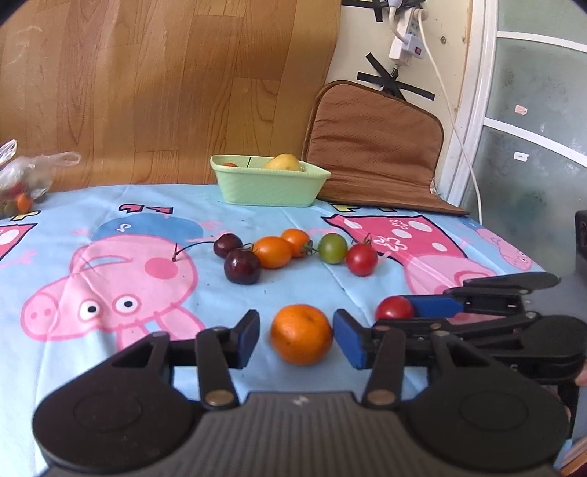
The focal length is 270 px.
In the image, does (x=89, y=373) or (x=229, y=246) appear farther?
(x=229, y=246)

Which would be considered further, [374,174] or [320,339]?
[374,174]

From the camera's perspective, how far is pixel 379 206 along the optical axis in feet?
1.484

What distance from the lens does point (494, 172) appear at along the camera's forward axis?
0.545m

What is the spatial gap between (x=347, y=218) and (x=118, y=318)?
0.311 meters

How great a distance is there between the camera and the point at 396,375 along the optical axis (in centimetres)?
6.6

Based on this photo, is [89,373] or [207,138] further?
[207,138]

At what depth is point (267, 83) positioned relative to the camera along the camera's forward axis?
427 millimetres

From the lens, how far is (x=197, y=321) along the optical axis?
17.0 centimetres

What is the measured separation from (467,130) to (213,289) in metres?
0.727

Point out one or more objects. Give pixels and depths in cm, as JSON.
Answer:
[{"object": "cartoon tablecloth", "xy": [110, 228], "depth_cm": 25.4}, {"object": "green basket", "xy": [270, 185], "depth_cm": 35.7}]

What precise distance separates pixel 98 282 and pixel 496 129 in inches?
31.76

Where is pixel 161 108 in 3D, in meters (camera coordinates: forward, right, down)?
(0.389, -0.245, -0.253)

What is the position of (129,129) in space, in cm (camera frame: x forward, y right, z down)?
(38.7, -30.9, -22.2)

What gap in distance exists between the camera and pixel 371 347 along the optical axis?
10.4cm

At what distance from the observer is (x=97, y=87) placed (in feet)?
1.035

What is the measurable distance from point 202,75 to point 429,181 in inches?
23.22

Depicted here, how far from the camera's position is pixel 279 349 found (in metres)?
0.143
